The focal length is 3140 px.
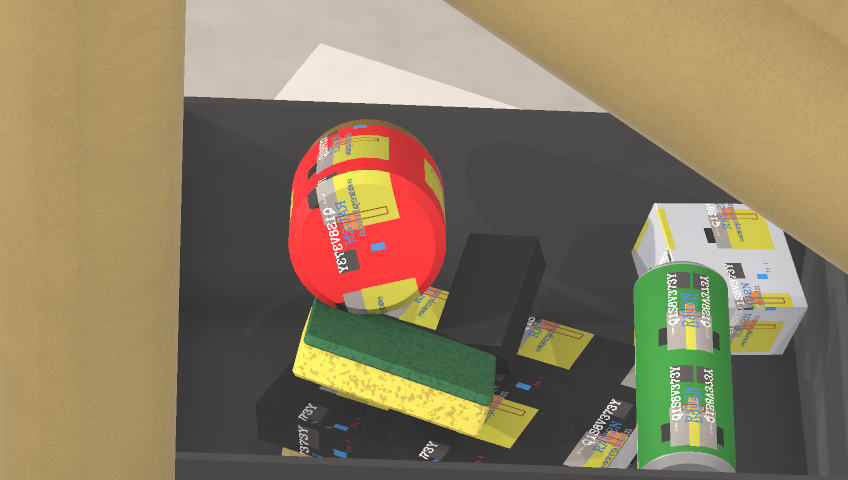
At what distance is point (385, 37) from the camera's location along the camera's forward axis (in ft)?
11.299

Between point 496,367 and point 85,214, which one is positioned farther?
point 496,367

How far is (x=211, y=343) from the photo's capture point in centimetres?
195.4

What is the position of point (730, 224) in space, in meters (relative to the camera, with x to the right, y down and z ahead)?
(0.180, -0.009, 1.841)

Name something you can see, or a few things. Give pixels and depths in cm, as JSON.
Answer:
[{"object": "can", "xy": [683, 369], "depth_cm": 170.8}, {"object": "sponge", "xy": [397, 367], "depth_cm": 172.8}]

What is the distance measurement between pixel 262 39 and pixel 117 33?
2.248 meters

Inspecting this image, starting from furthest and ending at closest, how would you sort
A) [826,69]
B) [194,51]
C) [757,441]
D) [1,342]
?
[194,51] → [757,441] → [1,342] → [826,69]

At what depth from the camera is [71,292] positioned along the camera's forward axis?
1.278 m

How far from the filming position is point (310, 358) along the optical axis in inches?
68.06

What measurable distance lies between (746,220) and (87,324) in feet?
2.121

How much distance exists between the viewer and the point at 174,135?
1255 mm

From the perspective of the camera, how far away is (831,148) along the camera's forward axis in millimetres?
1070

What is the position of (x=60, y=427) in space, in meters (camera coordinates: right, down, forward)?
(-0.154, 0.080, 1.333)

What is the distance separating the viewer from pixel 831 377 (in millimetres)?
1806

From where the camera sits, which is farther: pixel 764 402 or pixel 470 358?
pixel 764 402

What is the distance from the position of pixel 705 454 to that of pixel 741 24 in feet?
2.092

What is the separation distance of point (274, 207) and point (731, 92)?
87.3 cm

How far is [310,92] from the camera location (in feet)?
7.042
